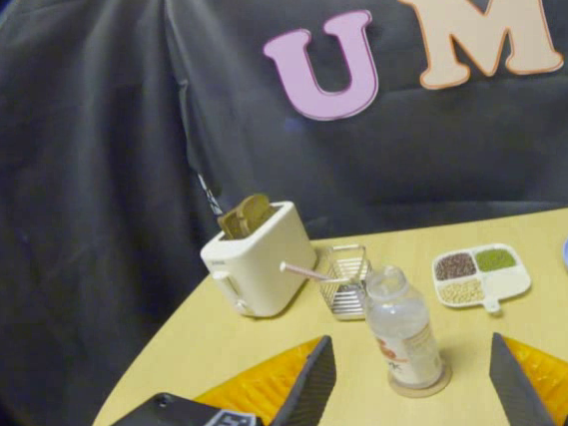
1. Looking at this photo, what's the depth of the bottle at (403, 333)? Answer in centimetres. A rough figure will do. Answer in JSON.
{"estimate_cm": 27}
2. Looking at this photo, what's the depth of the round coaster at (421, 387)? Answer in centimetres. A rough figure will do. Answer in JSON.
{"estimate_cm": 30}
3. Looking at this photo, what's the depth of the cream toaster at (258, 259)? Answer in centimetres. A rough figure will do. Answer in JSON.
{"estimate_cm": 56}
4. Looking at this photo, what's the depth of pixel (489, 417)? Answer in centimetres. A rough figure will do. Answer in JSON.
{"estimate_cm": 24}
